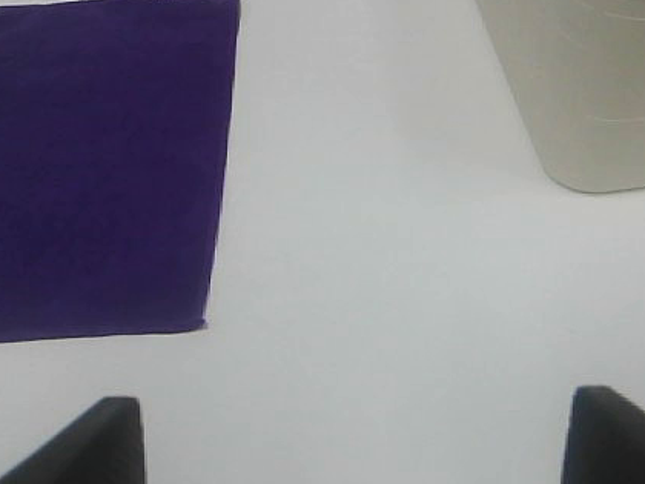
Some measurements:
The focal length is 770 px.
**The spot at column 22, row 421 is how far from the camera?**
approximately 37.4 centimeters

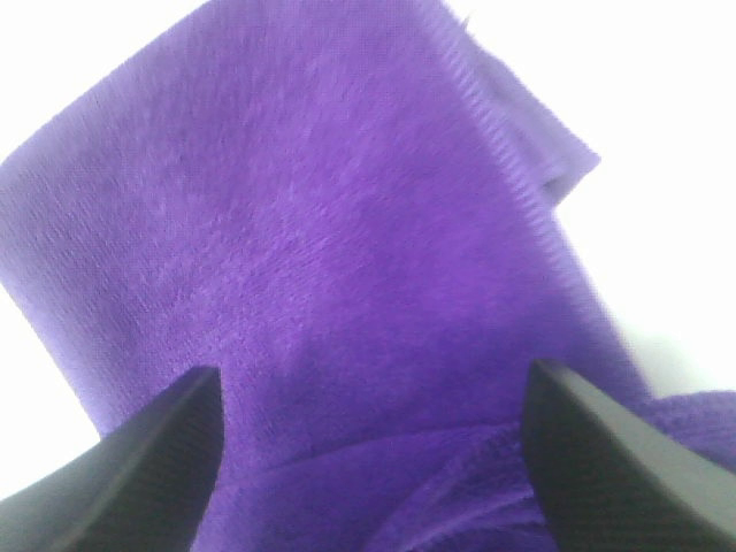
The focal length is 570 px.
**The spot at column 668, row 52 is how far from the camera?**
approximately 16.1 centimeters

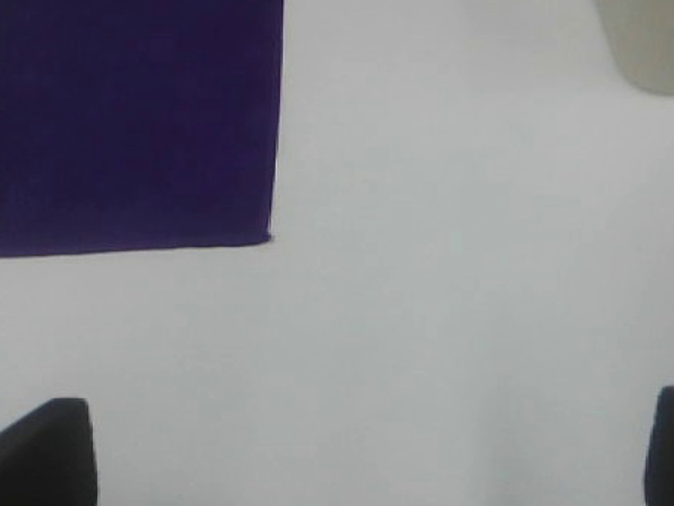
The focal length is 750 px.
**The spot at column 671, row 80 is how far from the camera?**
approximately 38.0 centimeters

